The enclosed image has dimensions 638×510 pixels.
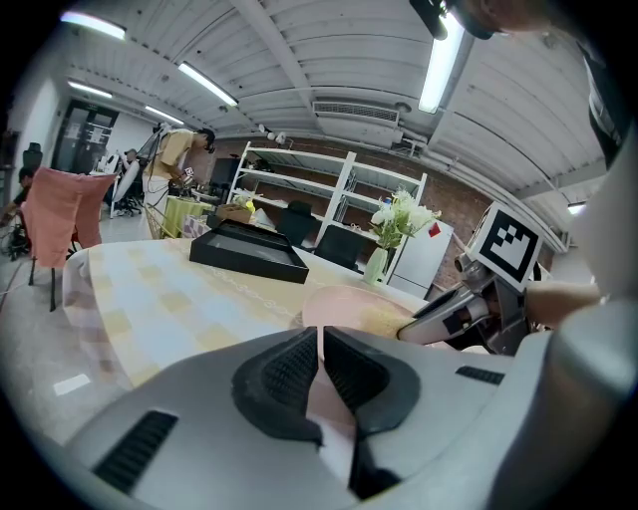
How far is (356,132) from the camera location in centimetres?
200.1

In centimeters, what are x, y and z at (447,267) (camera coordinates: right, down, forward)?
(210.4, 21.7, 202.7)

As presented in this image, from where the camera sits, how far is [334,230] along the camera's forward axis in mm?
1773

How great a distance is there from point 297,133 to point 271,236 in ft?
9.99

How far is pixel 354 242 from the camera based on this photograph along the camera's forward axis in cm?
168.1

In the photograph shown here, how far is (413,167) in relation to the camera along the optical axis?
204.0 centimetres

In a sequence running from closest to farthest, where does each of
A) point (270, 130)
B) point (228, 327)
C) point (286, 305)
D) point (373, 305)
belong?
point (228, 327), point (286, 305), point (373, 305), point (270, 130)

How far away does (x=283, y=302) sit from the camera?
0.22 metres

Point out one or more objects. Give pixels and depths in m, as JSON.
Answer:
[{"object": "plate", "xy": [351, 304], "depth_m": 0.267}]

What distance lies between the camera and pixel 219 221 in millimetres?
829

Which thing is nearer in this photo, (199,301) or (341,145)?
(199,301)

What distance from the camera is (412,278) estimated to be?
1704 millimetres

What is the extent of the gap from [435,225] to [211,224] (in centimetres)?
223.8

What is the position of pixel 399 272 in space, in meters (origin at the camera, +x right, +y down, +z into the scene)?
(1.011, 0.229, 1.750)

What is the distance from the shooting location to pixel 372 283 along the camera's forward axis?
1.602ft

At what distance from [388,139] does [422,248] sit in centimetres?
172.0

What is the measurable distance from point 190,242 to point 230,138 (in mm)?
4629

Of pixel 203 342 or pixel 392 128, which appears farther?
pixel 392 128
